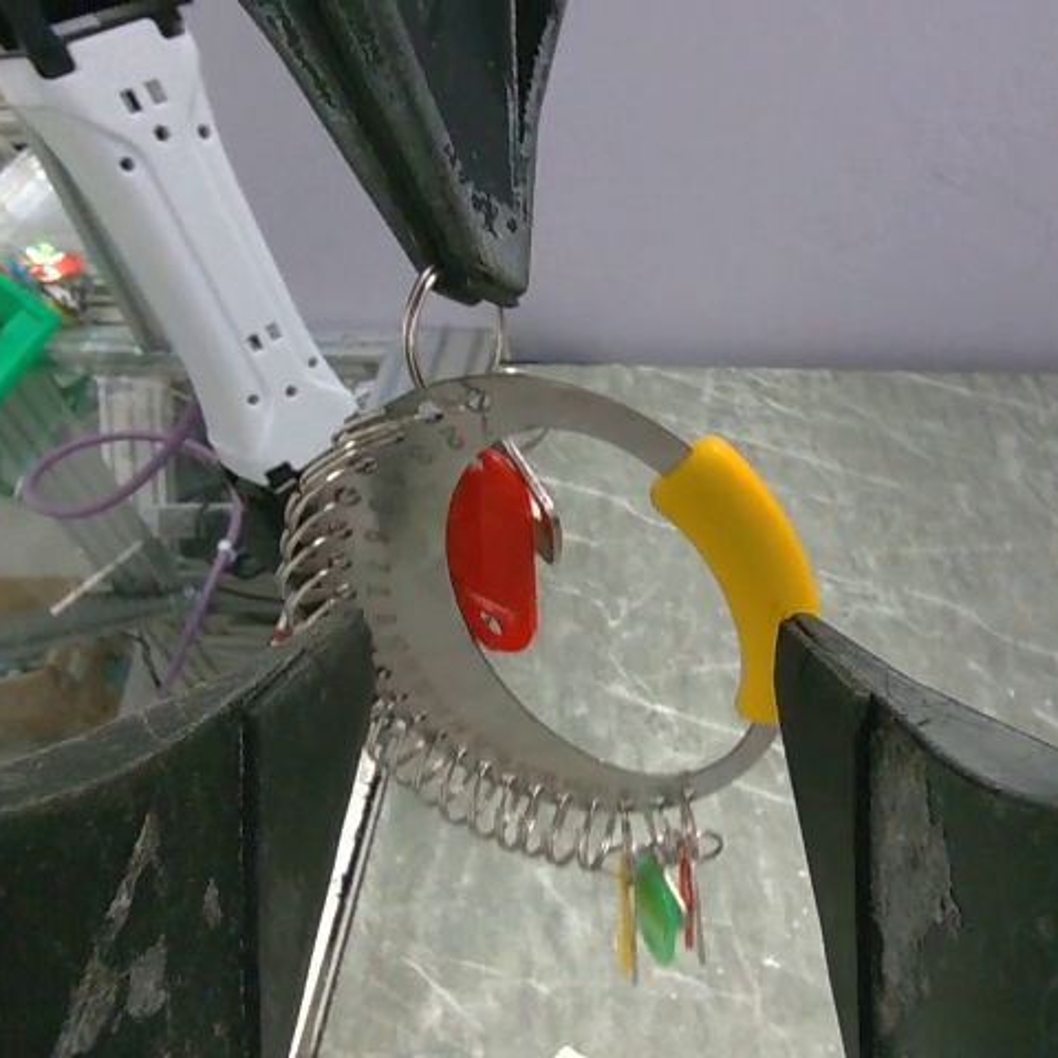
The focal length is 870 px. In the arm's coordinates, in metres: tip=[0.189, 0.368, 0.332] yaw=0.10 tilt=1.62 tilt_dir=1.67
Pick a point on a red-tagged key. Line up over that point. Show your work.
Red-tagged key: pixel (490, 538)
Going straight down, the gripper lands at: (624, 1042)
Error right in the image ≈ -0.018 m
Error up in the image ≈ 0.013 m
Image right, in the arm's axes = (cos(yaw), sin(yaw)) = (cos(0.10), sin(0.10)) = (0.995, 0.100)
Image up, in the arm's axes = (-sin(yaw), cos(yaw)) = (-0.100, 0.995)
Move = error right × image right + error up × image up = -0.018 × (0.995, 0.100) + 0.013 × (-0.100, 0.995) = (-0.019, 0.011) m
New position = tip + move = (0.189, 0.368) + (-0.019, 0.011) = (0.170, 0.379) m
Distance to move = √((-0.019)² + 0.011²) = 0.022 m
Lined up before the move (within 0.02 m)? 0.022 ≥ 0.02, so no
